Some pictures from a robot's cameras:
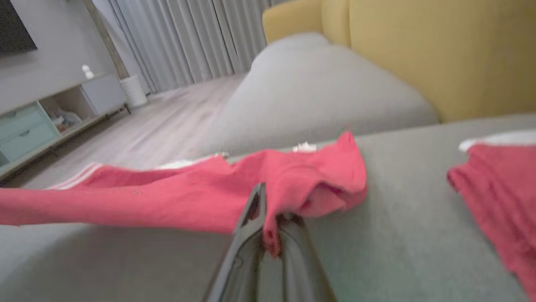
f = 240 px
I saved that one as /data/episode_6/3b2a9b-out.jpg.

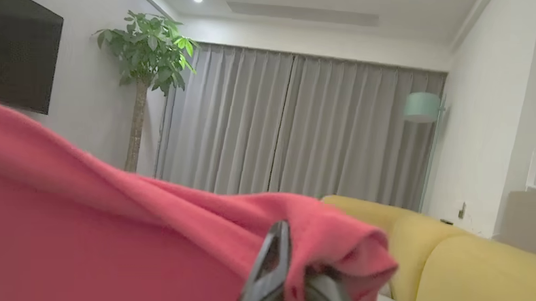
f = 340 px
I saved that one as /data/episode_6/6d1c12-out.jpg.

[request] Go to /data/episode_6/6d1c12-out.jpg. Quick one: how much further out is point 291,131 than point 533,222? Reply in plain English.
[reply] Along the optical axis, point 291,131 is offset behind point 533,222 by 98.9in.
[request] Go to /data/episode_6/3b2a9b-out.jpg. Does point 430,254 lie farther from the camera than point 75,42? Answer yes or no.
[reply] No.
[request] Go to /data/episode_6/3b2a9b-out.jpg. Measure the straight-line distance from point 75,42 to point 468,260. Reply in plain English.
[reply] The 3D distance between point 75,42 and point 468,260 comes to 142.1in.
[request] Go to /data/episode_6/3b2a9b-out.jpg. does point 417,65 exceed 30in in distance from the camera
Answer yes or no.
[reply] No.
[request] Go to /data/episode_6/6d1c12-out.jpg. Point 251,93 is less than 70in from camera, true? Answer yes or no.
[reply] No.
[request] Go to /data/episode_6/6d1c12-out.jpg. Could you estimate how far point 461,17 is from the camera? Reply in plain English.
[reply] Relative to the camera, point 461,17 sits at a depth of 113.7in.
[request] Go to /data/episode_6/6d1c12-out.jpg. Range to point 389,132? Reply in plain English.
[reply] Measured from the camera, point 389,132 is 133.0in away.
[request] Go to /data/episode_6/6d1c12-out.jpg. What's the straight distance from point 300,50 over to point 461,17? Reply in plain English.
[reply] The straight-line distance between point 300,50 and point 461,17 is 58.8in.
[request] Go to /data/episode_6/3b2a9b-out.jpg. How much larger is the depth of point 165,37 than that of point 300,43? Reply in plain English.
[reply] The front-to-back separation from point 300,43 back to point 165,37 is 64.0in.
